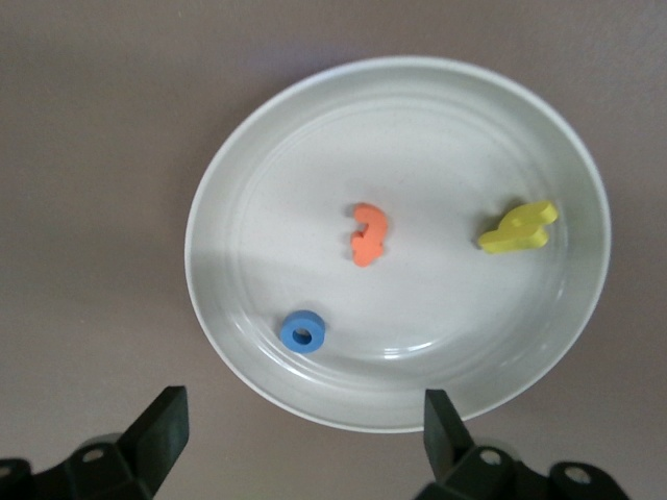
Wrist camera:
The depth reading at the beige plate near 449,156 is 7.3 inches.
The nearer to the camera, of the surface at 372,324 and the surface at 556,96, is the surface at 556,96.
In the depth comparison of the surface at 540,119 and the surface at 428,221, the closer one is the surface at 540,119.
